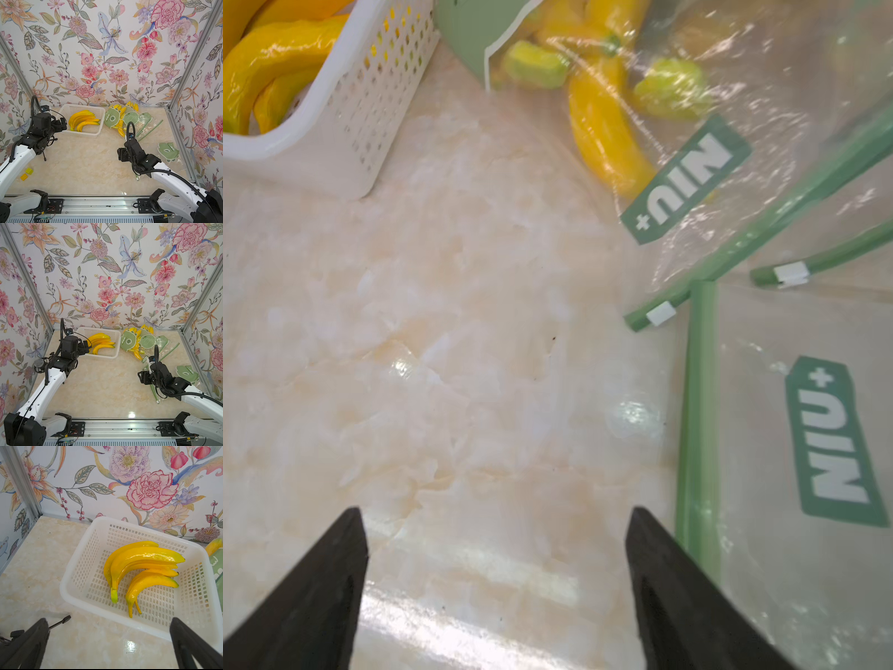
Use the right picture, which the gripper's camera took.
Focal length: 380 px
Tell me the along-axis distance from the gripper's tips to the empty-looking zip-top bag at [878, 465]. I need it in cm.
7.6 cm.
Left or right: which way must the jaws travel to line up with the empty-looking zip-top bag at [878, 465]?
Right.
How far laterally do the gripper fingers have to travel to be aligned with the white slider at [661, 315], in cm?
9.6 cm to the right.
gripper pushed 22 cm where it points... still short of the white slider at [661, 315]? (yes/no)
No.
